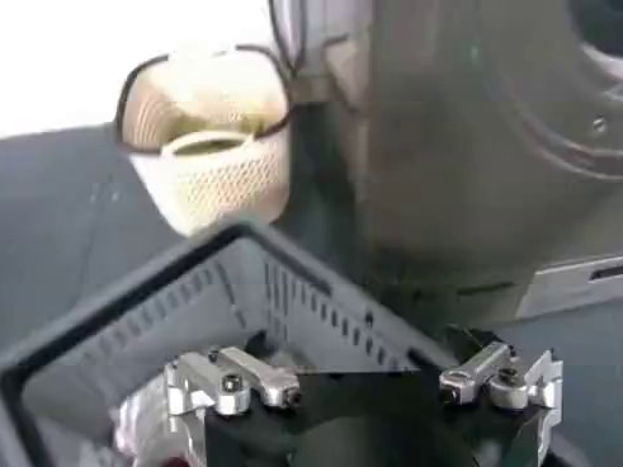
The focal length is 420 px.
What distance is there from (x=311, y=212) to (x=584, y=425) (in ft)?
1.945

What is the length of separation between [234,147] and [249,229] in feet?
0.866

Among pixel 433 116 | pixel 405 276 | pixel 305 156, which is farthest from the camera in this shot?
pixel 305 156

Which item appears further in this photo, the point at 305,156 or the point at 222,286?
the point at 305,156

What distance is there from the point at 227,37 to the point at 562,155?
837 mm

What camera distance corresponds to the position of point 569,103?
1.317 feet

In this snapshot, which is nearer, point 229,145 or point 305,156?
point 229,145

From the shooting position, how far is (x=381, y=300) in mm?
582

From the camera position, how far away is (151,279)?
458mm

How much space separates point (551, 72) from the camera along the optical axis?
37.6 cm

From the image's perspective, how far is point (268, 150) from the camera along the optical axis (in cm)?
72.4

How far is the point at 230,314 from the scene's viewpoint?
1.839 feet

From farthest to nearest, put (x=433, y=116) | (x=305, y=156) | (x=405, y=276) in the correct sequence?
1. (x=305, y=156)
2. (x=405, y=276)
3. (x=433, y=116)

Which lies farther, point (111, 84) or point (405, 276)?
point (111, 84)

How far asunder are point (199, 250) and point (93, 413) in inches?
8.16

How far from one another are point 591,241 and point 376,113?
14.47 inches

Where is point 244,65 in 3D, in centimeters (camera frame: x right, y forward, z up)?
(-15.6, 100.1, 39.5)

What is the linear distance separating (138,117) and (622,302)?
96.8 cm

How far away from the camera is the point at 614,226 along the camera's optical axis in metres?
0.521

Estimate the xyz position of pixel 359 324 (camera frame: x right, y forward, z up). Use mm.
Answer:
(48, 414, -90)

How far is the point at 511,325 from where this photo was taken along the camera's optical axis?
2.107 ft

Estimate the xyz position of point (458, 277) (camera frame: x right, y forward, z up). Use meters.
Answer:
(0.200, 0.554, -0.059)

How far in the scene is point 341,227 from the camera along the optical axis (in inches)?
33.18
